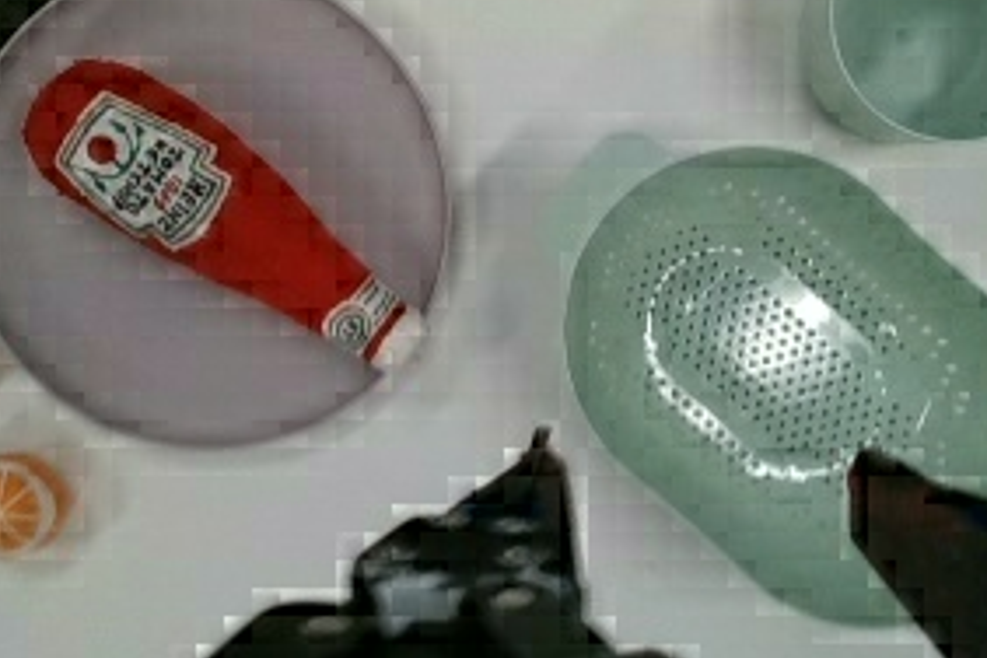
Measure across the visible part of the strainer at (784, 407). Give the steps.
Physical span ≈ 18.0 cm
Opposite edges: (688, 516), (928, 247)
Span in pixels = √((928 − 688)² + (516 − 247)²) = 361 px
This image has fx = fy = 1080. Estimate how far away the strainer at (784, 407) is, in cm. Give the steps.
Distance from the camera = focal length × physical span / span in pixels = 1080 × 18.0 / 361 = 53.9 cm
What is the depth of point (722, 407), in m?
0.563
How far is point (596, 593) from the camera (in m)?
0.581
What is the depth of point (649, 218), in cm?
55.5
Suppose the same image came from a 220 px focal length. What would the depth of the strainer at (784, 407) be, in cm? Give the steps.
Distance from the camera = focal length × physical span / span in pixels = 220 × 18.0 / 361 = 11.0 cm
